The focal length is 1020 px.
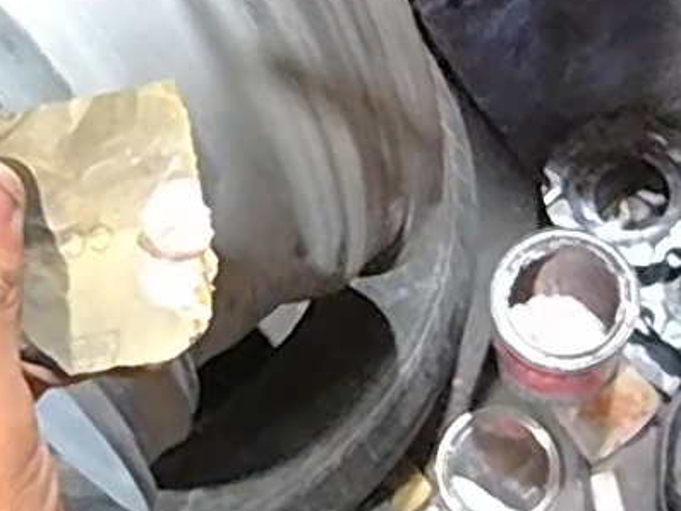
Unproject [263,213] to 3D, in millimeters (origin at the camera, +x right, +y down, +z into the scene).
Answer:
(-35, -19, 481)

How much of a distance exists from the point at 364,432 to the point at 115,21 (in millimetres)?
337

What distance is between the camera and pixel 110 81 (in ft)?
1.356

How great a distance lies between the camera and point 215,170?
0.450 m

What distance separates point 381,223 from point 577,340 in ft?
0.861

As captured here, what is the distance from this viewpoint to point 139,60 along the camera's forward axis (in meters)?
0.418

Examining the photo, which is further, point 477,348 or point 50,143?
point 477,348

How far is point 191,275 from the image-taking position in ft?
0.818

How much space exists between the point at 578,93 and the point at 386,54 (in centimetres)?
43.1

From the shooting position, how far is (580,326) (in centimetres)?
75.1

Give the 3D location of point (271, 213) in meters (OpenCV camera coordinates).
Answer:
(-0.032, -0.020, 0.486)

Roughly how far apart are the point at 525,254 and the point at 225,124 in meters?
0.345

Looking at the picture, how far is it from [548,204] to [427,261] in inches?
7.53

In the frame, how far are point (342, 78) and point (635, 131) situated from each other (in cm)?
46.3

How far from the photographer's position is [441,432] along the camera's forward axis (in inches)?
32.14

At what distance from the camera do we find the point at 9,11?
0.395 m

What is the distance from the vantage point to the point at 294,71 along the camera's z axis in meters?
0.444

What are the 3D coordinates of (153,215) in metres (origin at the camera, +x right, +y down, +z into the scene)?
(-0.045, -0.010, 0.251)

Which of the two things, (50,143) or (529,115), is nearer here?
(50,143)

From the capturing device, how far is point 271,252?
0.504m
